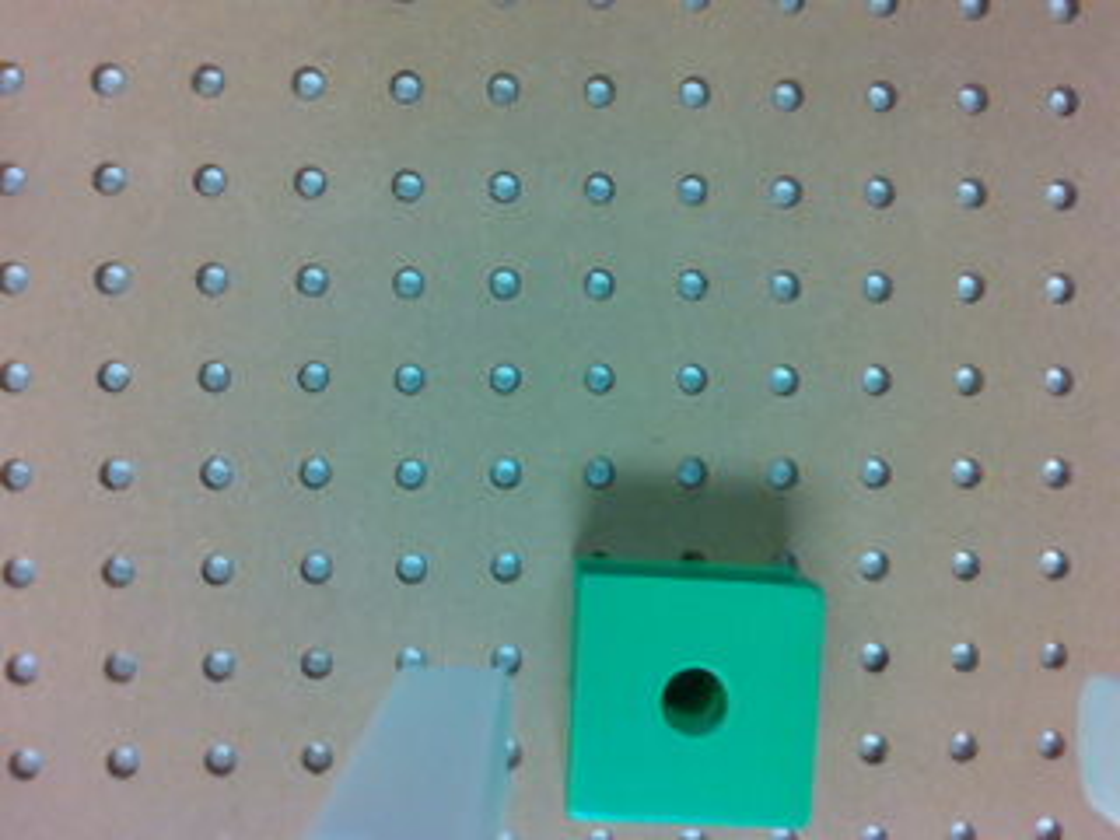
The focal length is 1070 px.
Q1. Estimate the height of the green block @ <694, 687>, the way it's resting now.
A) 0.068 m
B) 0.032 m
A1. B

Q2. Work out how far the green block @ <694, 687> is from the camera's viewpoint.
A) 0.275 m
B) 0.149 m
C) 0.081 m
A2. A

